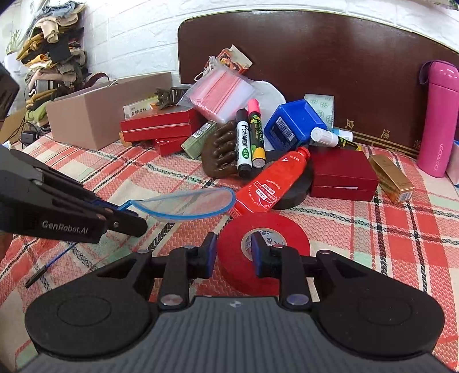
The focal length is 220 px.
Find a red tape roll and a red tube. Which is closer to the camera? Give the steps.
Red tape roll: pixel (294, 235), depth ≈ 14.6 cm
Red tube: pixel (275, 184), depth ≈ 21.4 cm
Depths: 14.6 < 21.4
Closer to the camera: red tape roll
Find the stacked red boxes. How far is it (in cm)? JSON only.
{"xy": [158, 129], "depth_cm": 32.2}
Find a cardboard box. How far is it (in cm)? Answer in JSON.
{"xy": [95, 115], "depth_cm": 33.1}
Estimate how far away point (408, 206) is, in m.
0.206
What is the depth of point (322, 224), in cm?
19.7
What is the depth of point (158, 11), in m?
0.399
